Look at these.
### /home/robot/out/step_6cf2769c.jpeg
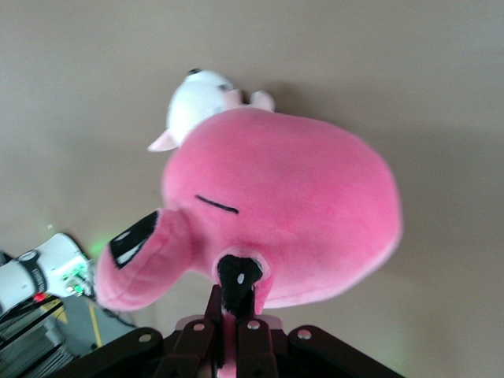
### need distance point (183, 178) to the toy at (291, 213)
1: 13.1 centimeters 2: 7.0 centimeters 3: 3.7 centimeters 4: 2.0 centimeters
2

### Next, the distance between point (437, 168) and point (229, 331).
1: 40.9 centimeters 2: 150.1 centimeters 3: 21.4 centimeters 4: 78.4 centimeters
1

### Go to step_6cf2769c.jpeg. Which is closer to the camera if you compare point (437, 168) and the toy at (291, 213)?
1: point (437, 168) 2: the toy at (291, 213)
2

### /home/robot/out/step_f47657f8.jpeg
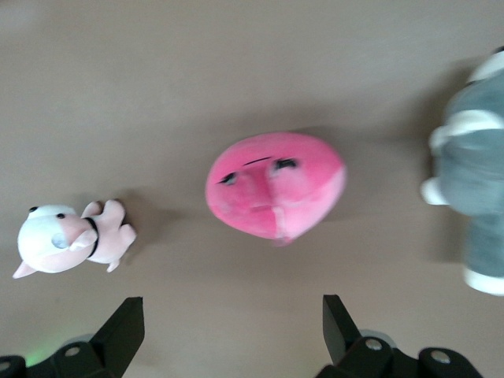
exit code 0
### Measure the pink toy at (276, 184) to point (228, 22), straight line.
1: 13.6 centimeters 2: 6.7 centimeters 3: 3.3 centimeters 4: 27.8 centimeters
4

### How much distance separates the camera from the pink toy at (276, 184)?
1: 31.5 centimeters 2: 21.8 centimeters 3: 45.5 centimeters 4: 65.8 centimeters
1

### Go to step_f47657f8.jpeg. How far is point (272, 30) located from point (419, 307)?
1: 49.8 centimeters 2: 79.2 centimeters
1

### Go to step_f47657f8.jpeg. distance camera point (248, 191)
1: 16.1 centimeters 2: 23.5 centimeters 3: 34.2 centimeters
3

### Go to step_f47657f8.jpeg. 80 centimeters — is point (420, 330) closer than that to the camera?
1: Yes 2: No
1

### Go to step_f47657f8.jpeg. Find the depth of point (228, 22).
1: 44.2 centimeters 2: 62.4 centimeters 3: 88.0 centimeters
1

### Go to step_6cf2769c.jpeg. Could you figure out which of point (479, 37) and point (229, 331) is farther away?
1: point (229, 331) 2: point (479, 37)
2

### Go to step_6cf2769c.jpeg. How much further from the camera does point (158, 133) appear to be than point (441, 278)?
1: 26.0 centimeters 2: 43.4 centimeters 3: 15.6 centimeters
3

